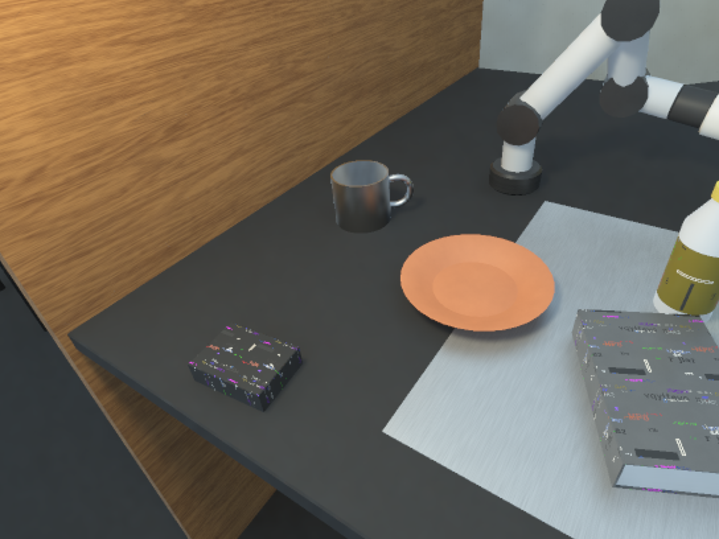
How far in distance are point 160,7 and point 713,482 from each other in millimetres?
708

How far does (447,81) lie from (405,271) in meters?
0.809

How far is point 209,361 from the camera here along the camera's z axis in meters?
0.482

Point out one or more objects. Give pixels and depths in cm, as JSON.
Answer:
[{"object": "box", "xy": [246, 365], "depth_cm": 47.3}, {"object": "mug", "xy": [365, 200], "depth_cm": 65.6}, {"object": "book", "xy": [673, 408], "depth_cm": 38.1}, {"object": "plate", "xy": [477, 283], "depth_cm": 57.3}]

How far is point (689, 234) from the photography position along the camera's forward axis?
0.451 m

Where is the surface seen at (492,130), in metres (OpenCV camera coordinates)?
(0.279, -0.293, 0.957)

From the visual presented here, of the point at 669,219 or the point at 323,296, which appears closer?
the point at 323,296

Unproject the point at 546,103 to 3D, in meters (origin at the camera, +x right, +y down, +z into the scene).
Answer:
(0.268, -0.238, 0.649)

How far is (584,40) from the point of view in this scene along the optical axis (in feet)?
1.919

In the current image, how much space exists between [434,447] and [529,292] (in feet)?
0.747

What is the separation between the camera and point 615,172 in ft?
2.546

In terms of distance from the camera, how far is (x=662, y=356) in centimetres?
42.4

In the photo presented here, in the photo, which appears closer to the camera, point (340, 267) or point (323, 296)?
point (323, 296)

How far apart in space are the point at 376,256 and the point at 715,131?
466 millimetres

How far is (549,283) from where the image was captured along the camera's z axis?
53.8 centimetres

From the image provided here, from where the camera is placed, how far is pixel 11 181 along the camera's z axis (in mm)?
475

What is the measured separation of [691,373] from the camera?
0.406 meters

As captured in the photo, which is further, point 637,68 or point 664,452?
point 637,68
